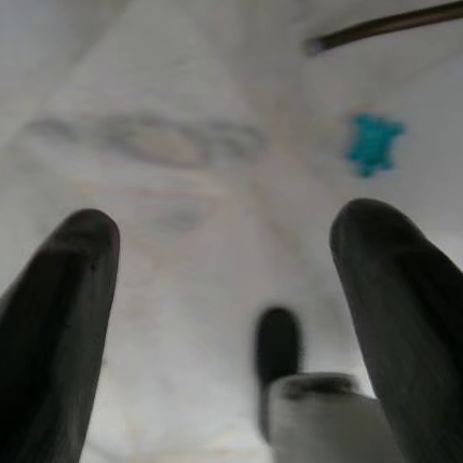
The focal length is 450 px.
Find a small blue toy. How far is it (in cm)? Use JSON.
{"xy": [373, 144], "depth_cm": 64.8}
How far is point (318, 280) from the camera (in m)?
0.651
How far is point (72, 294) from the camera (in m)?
0.067
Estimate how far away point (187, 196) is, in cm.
68.2
